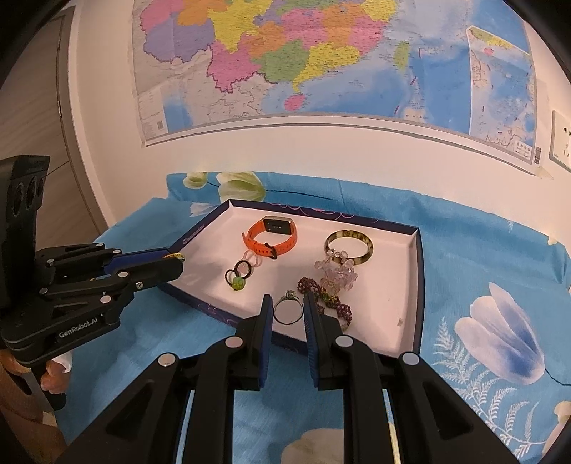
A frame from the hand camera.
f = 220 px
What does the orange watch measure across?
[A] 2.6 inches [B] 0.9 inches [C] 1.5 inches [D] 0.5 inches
A
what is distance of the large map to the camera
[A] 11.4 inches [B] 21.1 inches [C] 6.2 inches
A
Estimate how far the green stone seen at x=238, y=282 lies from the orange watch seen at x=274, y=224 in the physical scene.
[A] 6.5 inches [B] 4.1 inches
B
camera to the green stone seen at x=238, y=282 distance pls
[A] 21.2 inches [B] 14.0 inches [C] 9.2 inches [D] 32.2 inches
C
